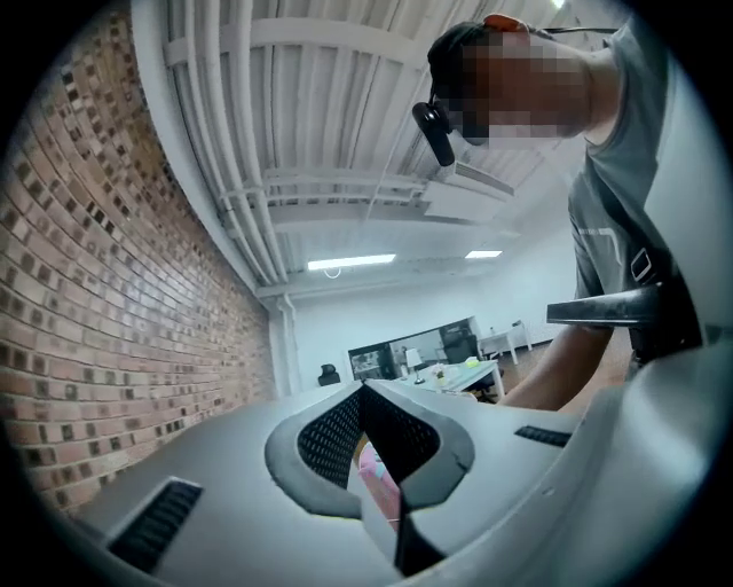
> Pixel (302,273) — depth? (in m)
Around 3.202 m
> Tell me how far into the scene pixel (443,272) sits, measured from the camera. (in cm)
Around 378.7 cm
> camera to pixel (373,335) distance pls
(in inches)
Around 135.1 in
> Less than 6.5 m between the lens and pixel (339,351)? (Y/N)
Y
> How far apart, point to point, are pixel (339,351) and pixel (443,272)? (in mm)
Around 2848 mm
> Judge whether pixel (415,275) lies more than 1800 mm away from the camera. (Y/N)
Y
